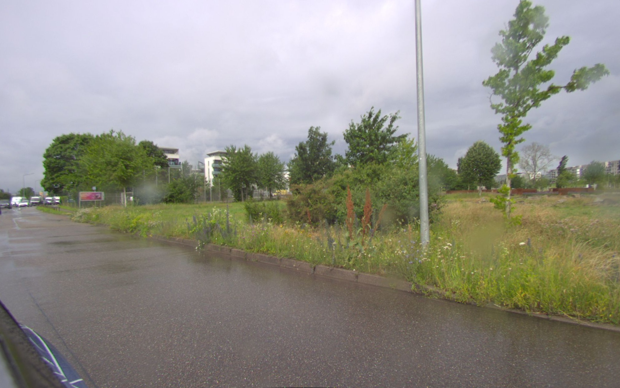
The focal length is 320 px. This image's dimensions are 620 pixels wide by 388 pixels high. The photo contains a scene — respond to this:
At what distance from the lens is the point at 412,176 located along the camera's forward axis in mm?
8779

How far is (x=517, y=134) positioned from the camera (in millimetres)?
7325

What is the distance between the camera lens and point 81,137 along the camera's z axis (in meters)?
63.3

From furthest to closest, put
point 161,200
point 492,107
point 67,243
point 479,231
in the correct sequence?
point 161,200 > point 67,243 > point 492,107 > point 479,231

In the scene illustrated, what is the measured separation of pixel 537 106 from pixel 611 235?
119 inches

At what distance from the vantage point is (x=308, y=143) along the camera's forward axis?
4000cm

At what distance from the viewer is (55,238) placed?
1254cm

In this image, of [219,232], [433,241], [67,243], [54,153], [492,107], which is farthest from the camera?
[54,153]

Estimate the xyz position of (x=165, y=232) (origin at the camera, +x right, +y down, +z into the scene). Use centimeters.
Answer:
(-493, 136, 1137)

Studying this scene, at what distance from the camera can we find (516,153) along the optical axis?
7.30 meters

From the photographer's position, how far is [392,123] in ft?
49.1

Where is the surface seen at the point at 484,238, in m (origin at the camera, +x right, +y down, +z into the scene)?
(4.02, 0.98, 7.21)

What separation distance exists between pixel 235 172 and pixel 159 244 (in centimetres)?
3991

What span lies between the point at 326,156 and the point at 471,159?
1999 cm

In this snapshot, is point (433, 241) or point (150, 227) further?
point (150, 227)

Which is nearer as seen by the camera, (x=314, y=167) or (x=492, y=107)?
(x=492, y=107)

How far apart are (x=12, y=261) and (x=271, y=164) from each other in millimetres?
57052

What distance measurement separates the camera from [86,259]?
26.6 feet

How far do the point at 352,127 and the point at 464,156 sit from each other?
3465 cm

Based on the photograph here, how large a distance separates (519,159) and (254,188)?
175 feet

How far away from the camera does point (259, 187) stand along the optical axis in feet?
194

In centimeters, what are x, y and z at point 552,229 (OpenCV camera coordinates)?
(638, 92, 832)
